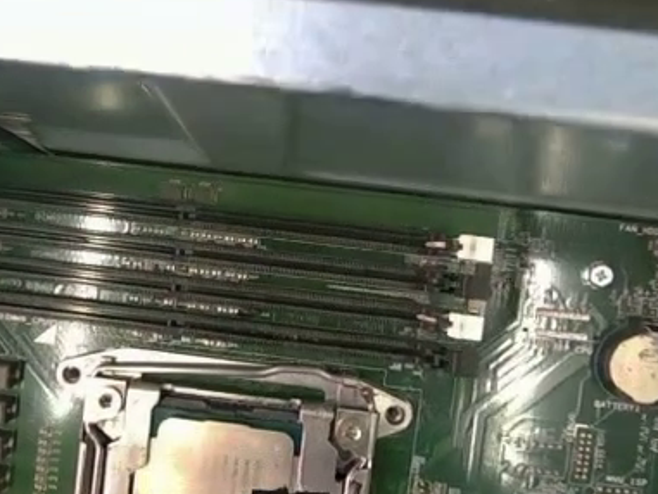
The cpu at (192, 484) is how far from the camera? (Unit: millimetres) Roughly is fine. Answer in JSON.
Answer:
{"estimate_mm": 190}
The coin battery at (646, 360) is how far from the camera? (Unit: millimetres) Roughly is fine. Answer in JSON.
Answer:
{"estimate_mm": 200}
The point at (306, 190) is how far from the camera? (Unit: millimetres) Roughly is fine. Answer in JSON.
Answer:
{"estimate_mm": 199}
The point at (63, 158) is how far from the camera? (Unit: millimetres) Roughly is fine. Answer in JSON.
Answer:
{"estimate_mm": 194}
